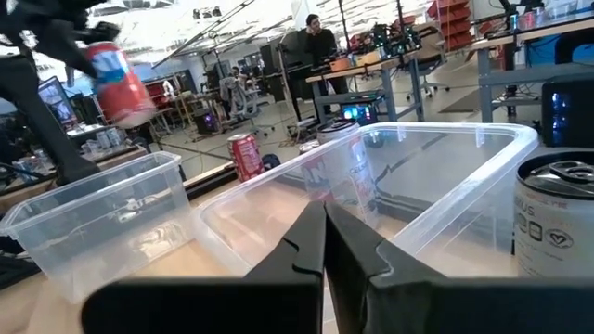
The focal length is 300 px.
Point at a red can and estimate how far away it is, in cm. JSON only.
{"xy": [124, 100], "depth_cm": 44.5}
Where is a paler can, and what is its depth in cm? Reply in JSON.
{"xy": [347, 165], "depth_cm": 38.4}
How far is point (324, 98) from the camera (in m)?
3.66
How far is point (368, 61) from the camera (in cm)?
325.1
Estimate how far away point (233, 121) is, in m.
5.44
